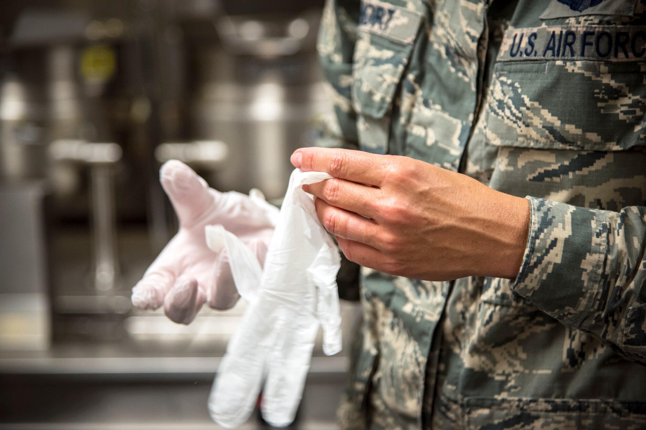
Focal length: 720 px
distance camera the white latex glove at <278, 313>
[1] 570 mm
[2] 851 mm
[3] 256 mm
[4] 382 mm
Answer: 1
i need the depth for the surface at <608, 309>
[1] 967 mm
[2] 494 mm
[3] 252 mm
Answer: 2
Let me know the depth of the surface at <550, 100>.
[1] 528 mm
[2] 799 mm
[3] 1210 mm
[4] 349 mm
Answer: 1
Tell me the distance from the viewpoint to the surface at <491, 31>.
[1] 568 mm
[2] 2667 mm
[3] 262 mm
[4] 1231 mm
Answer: 1
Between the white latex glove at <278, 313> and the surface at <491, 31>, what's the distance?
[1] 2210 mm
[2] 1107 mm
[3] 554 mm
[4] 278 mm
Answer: 4
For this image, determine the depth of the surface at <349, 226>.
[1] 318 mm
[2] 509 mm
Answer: 2
